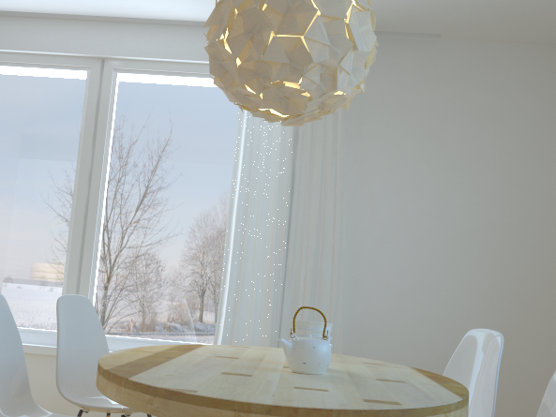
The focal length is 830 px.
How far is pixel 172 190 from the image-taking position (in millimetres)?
5420

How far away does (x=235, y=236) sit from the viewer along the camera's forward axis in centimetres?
520

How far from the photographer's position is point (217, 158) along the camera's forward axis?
214 inches

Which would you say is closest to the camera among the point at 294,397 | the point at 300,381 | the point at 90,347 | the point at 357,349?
the point at 294,397

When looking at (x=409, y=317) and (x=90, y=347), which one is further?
(x=409, y=317)

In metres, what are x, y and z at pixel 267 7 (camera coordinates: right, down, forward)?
(-0.03, -0.68, 2.77)

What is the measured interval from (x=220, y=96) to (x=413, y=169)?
134 cm

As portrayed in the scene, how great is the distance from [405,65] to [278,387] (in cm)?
357

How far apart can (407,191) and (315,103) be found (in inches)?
97.6

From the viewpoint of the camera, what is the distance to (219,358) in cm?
301

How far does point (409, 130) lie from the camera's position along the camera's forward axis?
210 inches

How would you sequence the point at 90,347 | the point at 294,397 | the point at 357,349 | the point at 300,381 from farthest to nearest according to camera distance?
the point at 357,349 → the point at 90,347 → the point at 300,381 → the point at 294,397

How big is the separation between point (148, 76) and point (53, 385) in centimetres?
209

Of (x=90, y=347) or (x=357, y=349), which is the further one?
(x=357, y=349)

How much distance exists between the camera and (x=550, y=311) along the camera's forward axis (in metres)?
5.17

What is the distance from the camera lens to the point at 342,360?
3.49m

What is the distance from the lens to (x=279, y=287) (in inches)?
202

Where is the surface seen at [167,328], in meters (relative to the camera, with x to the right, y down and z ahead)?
(-0.71, 0.77, 5.32)

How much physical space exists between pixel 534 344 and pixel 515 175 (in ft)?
3.40

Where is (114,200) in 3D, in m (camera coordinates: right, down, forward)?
(-1.07, -0.06, 5.43)

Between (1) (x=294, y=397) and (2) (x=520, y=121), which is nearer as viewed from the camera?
(1) (x=294, y=397)

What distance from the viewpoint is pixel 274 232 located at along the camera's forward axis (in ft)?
16.9

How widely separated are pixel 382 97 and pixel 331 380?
314 cm
